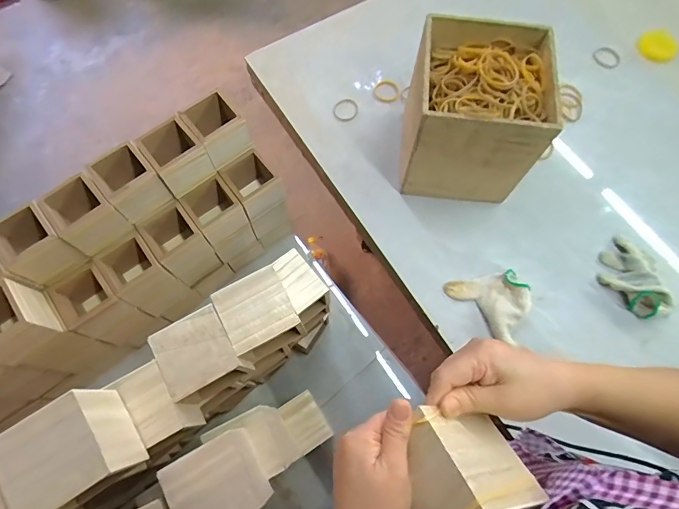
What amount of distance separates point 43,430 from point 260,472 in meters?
0.257

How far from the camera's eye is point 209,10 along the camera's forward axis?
2.143 meters

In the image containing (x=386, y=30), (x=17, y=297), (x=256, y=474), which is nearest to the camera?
(x=256, y=474)

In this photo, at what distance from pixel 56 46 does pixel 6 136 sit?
1.806 feet

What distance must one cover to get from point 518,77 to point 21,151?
2050mm

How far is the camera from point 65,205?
723 mm

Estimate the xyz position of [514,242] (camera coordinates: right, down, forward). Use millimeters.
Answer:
(344, -23, 813)

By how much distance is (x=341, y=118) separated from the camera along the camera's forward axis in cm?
91.1

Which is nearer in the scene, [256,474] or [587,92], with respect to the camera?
[256,474]

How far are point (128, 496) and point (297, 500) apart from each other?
36.4 cm

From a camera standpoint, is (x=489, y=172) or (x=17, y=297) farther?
(x=489, y=172)

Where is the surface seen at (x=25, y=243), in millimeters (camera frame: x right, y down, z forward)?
(-555, -20, 713)

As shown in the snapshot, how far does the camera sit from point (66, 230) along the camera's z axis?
0.670 metres

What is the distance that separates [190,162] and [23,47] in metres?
2.002

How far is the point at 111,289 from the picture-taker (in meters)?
0.733

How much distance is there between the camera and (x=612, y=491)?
282 millimetres

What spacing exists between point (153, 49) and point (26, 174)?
0.872 meters

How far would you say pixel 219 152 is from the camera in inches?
30.21

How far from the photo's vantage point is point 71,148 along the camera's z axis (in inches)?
73.50

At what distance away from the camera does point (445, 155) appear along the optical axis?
2.329 ft

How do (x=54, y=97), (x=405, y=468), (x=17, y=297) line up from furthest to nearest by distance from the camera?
(x=54, y=97), (x=17, y=297), (x=405, y=468)

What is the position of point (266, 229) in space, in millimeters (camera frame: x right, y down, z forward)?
(-185, -63, 1043)

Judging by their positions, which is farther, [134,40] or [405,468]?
[134,40]
